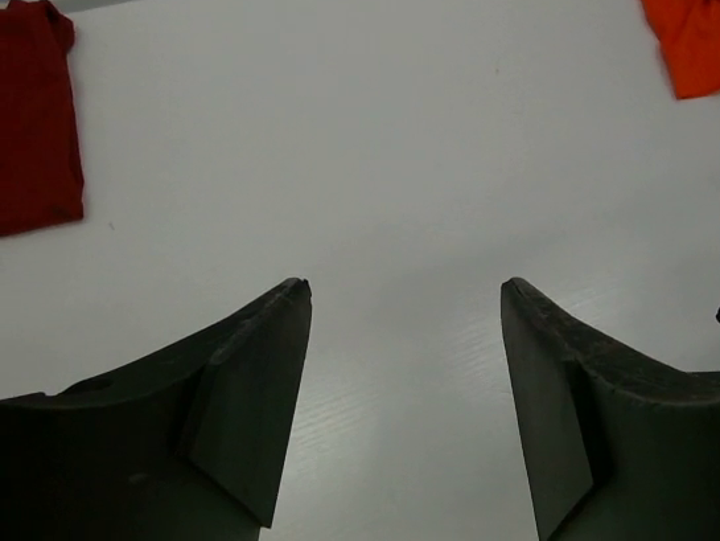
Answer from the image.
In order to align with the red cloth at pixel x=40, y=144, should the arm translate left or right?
Left
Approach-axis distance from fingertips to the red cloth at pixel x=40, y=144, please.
Approximately 9.4 inches
